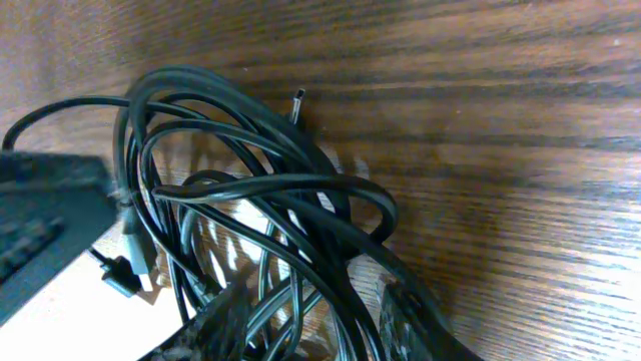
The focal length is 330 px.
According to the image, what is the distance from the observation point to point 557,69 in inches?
2.52

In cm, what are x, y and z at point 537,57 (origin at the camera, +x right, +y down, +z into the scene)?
(4.5, -2.5, 6.5)

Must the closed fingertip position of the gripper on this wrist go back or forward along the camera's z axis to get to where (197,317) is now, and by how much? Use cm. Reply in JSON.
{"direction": "back", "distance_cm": 2.5}

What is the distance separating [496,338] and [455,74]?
0.221 feet

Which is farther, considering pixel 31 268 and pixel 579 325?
pixel 31 268

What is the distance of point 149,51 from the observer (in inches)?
5.16

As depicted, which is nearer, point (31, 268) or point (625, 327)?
point (625, 327)

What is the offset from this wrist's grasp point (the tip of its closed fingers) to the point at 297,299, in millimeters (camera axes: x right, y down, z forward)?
(-6, 4, 12)

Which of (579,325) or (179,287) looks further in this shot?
(179,287)

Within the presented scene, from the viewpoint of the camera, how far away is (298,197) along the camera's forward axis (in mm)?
90

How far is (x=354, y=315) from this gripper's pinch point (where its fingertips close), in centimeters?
1.2

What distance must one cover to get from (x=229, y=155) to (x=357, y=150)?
52 mm

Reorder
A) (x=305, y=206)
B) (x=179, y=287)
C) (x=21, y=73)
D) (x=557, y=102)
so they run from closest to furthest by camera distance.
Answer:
(x=557, y=102) < (x=305, y=206) < (x=179, y=287) < (x=21, y=73)

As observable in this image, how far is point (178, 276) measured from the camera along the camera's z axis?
0.144 m

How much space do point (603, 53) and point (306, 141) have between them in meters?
0.066

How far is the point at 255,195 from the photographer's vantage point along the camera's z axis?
0.283 ft

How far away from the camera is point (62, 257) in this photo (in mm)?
107

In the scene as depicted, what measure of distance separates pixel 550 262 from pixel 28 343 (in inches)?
20.29

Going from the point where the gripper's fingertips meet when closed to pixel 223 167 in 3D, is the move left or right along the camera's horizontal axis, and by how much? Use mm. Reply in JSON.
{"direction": "left", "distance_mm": 36}

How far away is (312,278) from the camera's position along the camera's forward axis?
3.65 inches

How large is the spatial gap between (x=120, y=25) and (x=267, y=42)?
0.271 ft

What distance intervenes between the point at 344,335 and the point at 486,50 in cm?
8.5

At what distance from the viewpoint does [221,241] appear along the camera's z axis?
0.135m

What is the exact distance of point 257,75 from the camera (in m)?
0.104

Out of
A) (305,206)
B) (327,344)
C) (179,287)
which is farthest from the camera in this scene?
(179,287)

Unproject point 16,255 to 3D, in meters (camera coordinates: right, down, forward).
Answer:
(-0.089, 0.022, 0.095)

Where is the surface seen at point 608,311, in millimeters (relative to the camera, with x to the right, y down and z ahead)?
(62, 28, 69)
